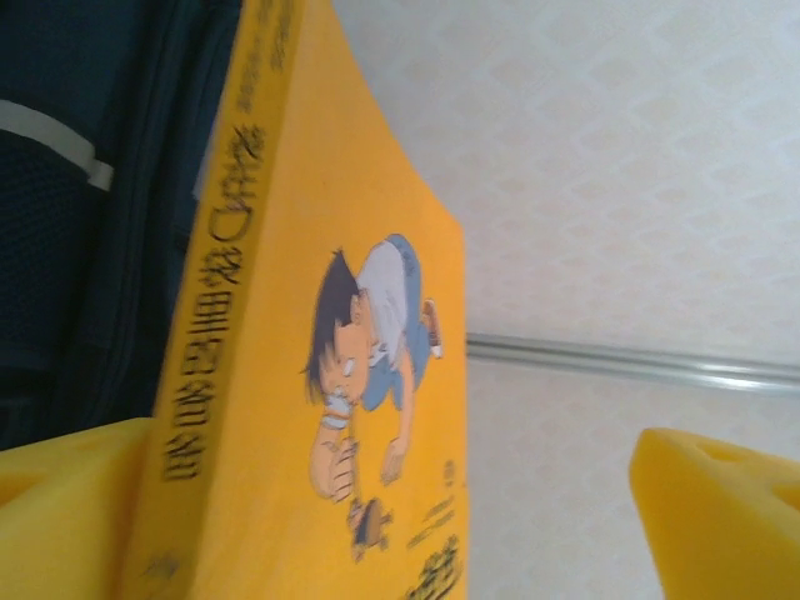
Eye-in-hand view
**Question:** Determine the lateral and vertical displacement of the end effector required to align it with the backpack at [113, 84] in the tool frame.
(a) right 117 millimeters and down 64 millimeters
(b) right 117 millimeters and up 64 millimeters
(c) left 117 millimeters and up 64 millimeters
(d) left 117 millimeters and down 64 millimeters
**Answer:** c

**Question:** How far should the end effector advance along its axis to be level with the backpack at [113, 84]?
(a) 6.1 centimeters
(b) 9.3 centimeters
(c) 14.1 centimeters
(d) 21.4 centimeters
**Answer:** c

